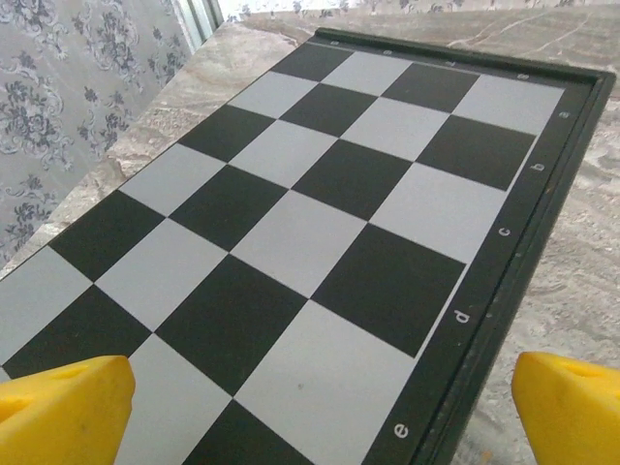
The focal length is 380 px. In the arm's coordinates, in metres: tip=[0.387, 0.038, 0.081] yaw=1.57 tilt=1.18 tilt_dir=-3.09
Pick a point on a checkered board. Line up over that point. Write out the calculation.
Checkered board: pixel (320, 214)
Spot straight below the gripper: (329, 404)
Gap right in the image ~ -0.002 m
Gap up in the image ~ 0.074 m
Image right, in the arm's axes = (cos(yaw), sin(yaw)) = (cos(1.57), sin(1.57)) = (0.001, 1.000)
Image up, in the arm's axes = (-sin(yaw), cos(yaw)) = (-1.000, 0.001)
Move = gap right * image right + gap up * image up = -0.002 * (0.001, 1.000) + 0.074 * (-1.000, 0.001) = (-0.074, -0.002) m
New position = tip + move = (0.387, 0.038) + (-0.074, -0.002) = (0.313, 0.036) m
Distance to move = sqrt((-0.074)**2 + (-0.002)**2) = 0.074 m
Lined up before the move (within 0.02 m)? 0.074 >= 0.02, so no
